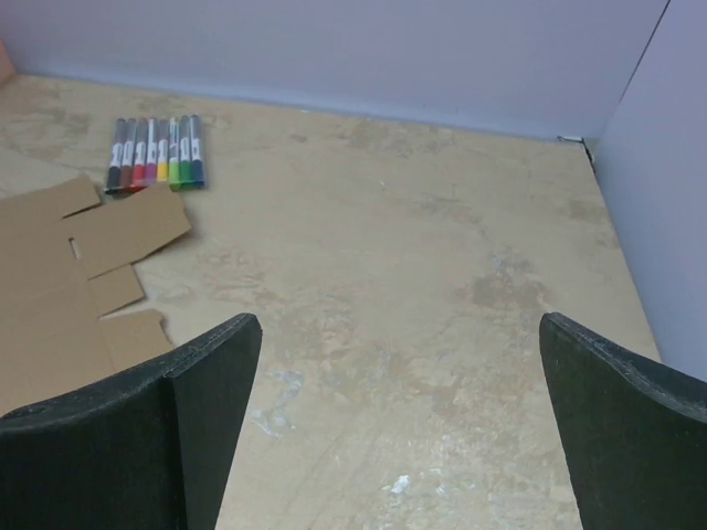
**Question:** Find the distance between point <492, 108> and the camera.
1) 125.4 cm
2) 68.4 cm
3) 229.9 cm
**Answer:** 2) 68.4 cm

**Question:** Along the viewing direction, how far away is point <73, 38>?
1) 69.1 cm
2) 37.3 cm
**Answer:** 1) 69.1 cm

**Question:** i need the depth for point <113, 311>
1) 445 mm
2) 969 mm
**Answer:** 1) 445 mm

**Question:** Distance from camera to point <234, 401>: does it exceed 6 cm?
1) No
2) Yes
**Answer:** 2) Yes

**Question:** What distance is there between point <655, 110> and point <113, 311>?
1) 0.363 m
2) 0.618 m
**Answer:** 2) 0.618 m

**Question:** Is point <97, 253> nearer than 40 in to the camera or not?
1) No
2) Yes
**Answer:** 2) Yes

